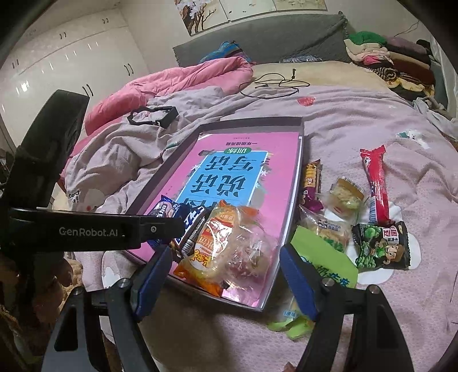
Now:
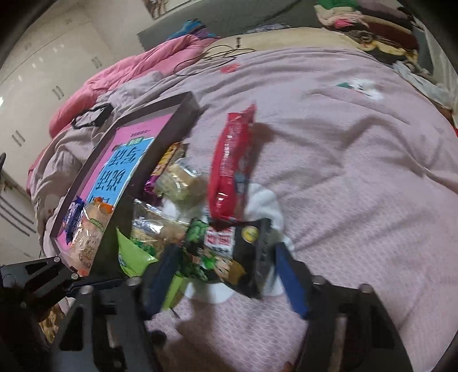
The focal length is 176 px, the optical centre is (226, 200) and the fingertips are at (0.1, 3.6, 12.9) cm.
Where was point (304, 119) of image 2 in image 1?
[402, 162]
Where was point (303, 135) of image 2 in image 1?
[402, 173]
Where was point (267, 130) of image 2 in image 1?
[385, 166]
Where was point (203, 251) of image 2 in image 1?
[378, 243]
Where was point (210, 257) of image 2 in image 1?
[382, 248]
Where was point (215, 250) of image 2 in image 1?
[389, 240]
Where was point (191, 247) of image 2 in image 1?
[371, 242]
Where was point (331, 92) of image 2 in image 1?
[403, 142]
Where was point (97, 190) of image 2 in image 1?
[196, 193]
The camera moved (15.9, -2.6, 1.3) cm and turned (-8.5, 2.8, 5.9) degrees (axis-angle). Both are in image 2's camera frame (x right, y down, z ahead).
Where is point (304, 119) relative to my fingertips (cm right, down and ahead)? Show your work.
Same point in image 1: (402, 162)
Lens distortion: too large to triangulate
Estimated depth ≈ 13.8 cm
Right of the camera ≈ 7.2 cm
Down from the camera ≈ -7.5 cm
From the fingertips = (right, down, depth) - fingertips = (7.2, -7.5, 13.8) - (0.1, 3.6, 12.9) = (7.1, -11.1, 0.9) cm
Between the fingers? no
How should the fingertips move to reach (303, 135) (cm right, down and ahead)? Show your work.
Same point in image 1: (402, 173)
Lens distortion: too large to triangulate
Estimated depth ≈ 13.5 cm
Right of the camera ≈ 6.7 cm
Down from the camera ≈ -5.6 cm
From the fingertips = (right, down, depth) - fingertips = (6.7, -5.6, 13.5) - (0.1, 3.6, 12.9) = (6.6, -9.2, 0.6) cm
Between the fingers? no
